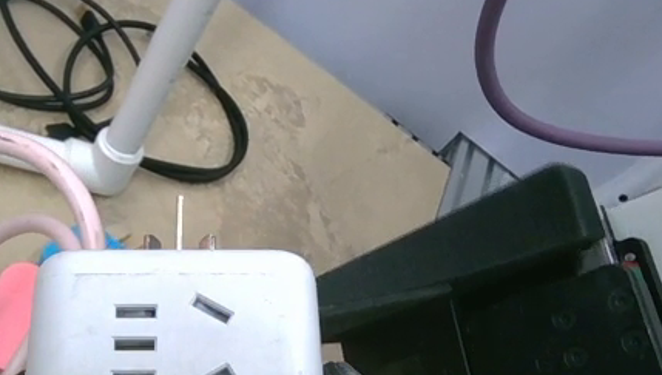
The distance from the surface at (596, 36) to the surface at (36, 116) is 53.9 cm.
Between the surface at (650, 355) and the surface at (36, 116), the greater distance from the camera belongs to the surface at (36, 116).
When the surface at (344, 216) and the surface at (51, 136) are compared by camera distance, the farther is the surface at (344, 216).
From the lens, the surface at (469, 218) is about 18.0 cm away.
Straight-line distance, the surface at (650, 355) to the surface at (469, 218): 5.2 cm.
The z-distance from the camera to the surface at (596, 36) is 71.6 cm.
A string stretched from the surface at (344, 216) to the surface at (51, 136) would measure 26.8 cm.
